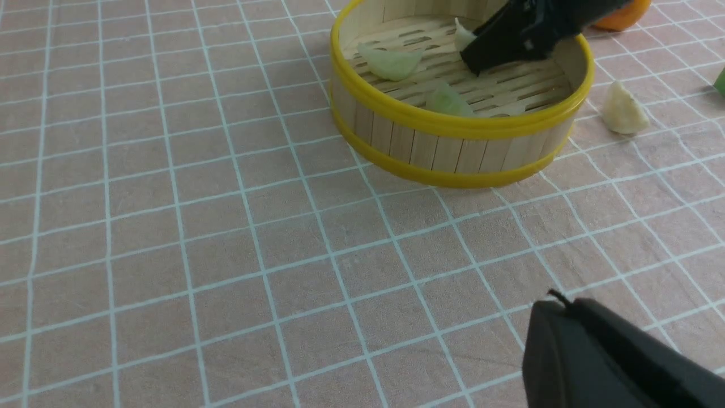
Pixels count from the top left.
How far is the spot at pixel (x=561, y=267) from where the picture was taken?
0.363 meters.
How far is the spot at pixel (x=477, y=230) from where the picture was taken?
0.381 meters.
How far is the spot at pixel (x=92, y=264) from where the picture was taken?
0.344 meters.
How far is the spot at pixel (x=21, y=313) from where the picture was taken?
0.318 meters.
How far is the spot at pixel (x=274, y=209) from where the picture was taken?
0.383 meters.
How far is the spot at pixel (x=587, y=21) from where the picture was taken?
0.379 meters.
